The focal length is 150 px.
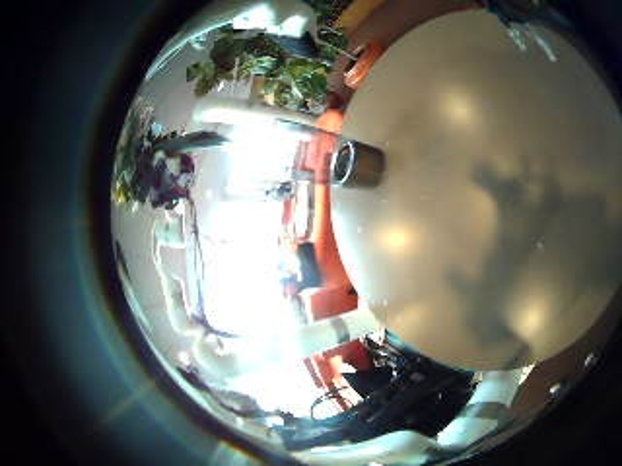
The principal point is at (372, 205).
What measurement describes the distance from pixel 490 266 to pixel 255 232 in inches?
233.30

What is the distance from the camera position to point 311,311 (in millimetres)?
1233

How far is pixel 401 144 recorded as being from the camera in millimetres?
306

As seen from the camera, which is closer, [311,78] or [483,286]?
[483,286]

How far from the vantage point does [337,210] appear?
53.2 cm

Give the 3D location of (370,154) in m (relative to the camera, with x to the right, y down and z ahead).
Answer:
(-0.007, -0.116, 0.320)

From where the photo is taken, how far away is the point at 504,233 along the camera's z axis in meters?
0.15

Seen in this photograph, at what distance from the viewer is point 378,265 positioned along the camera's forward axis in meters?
0.34

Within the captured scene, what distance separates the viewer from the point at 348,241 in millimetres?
452

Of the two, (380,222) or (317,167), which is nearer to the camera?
(317,167)

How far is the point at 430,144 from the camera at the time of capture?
250 millimetres

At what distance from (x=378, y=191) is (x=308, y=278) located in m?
0.94

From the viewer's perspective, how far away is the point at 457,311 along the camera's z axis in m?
0.18

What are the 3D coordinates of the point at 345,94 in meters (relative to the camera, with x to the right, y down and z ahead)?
(-0.549, -2.150, 2.361)

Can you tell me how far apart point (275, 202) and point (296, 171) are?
5478 millimetres

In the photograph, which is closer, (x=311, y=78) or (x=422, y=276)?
(x=422, y=276)

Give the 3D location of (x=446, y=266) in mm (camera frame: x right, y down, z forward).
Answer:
(119, 101, 212)

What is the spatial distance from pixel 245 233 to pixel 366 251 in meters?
5.75

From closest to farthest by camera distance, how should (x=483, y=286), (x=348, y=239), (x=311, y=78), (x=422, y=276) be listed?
(x=483, y=286) < (x=422, y=276) < (x=348, y=239) < (x=311, y=78)

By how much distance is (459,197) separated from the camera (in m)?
0.21

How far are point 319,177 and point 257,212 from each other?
5611 mm

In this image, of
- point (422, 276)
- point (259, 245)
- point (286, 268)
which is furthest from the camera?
point (259, 245)

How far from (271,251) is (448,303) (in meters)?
5.91
